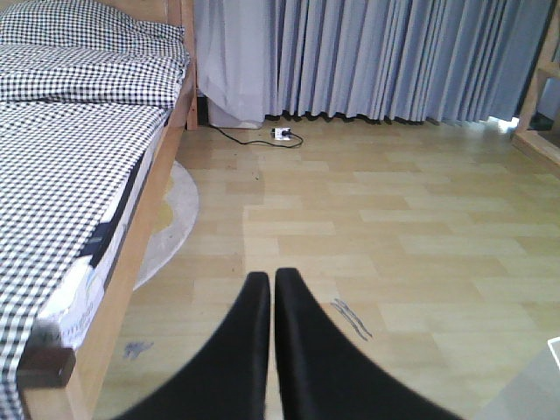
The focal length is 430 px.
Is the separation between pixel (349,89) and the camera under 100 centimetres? Nope.
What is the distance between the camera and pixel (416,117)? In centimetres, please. 298.8 centimetres, roughly.
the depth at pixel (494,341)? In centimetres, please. 136.9 centimetres from the camera.
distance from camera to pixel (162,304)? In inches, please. Looks like 51.1 inches.
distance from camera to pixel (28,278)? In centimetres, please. About 72.9 centimetres.
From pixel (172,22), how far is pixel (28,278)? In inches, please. I'd say 66.0 inches.
